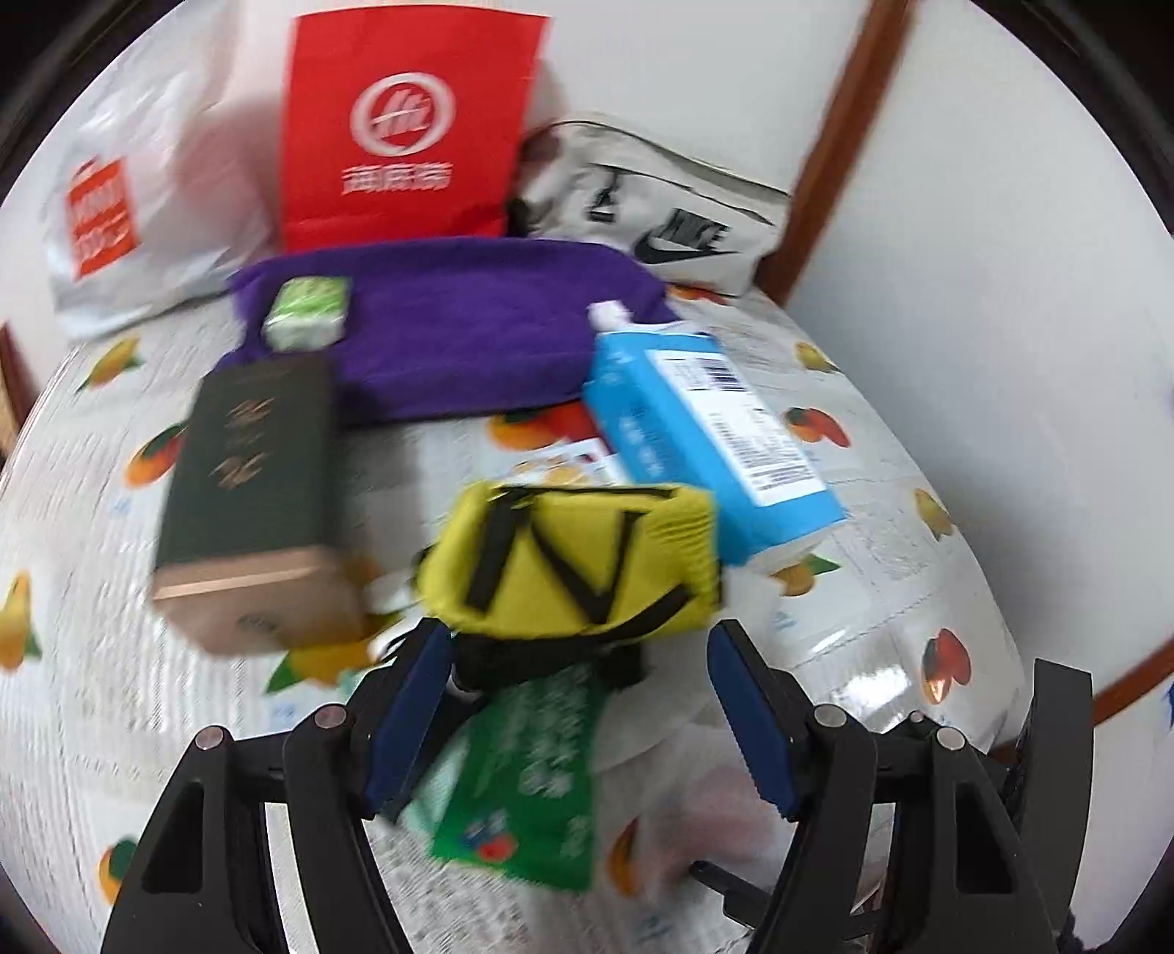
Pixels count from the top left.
In camera coordinates, the grey Nike pouch at (698,223) has a depth of 42.2 cm.
Lengthwise, the yellow pouch at (613,564) comes in at around 10.2 cm.
When the yellow pouch at (613,564) and the purple towel are compared by camera distance, the farther is the purple towel.
